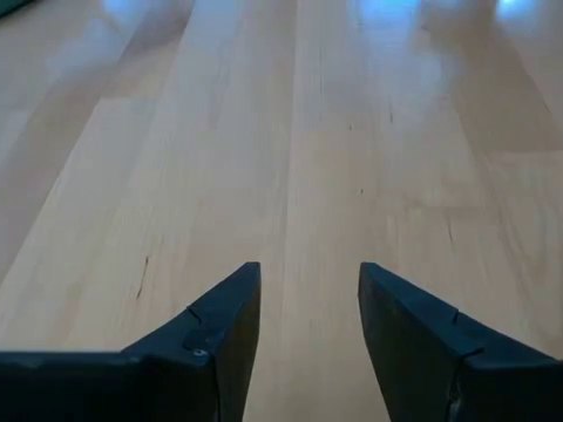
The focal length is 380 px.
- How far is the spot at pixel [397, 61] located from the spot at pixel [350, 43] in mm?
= 39
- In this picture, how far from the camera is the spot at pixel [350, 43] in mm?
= 267
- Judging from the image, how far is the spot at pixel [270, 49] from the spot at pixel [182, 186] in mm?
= 133
